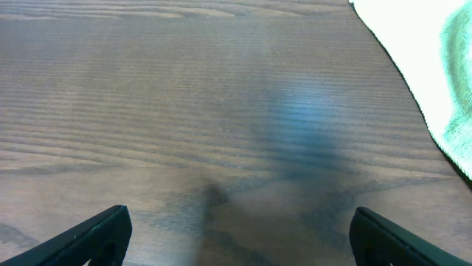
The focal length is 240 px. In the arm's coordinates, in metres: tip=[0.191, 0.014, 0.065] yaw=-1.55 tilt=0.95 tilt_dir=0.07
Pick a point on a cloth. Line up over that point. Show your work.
Cloth: pixel (420, 28)
Spot straight below the gripper: (242, 237)
Gap right in the image: about 0.179 m
Gap up in the image: about 0.192 m
Image right, in the arm's axes = (cos(yaw), sin(yaw)) = (cos(-1.55), sin(-1.55)) = (0.021, -1.000)
Image up, in the arm's axes = (-sin(yaw), cos(yaw)) = (1.000, 0.021)
Move = gap right * image right + gap up * image up = 0.179 * (0.021, -1.000) + 0.192 * (1.000, 0.021) = (0.196, -0.175) m
Goal = tip + move = (0.191, 0.014) + (0.196, -0.175) = (0.387, -0.161) m
Distance to move = sqrt(0.196^2 + (-0.175)^2) = 0.263 m
Already lined up (within 0.02 m)? 0.263 >= 0.02, so no
